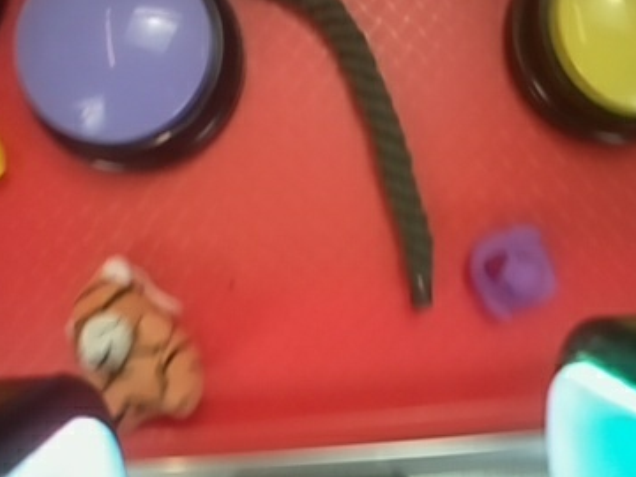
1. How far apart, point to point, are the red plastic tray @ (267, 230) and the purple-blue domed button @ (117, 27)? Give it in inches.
3.8in
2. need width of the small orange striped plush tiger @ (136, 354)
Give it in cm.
3.9cm
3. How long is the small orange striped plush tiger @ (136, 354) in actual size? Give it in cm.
6.0cm
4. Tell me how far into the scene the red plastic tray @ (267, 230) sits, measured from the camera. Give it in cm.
24.3cm
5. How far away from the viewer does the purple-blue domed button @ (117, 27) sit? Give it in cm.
20.7cm
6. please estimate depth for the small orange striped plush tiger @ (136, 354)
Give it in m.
0.211m
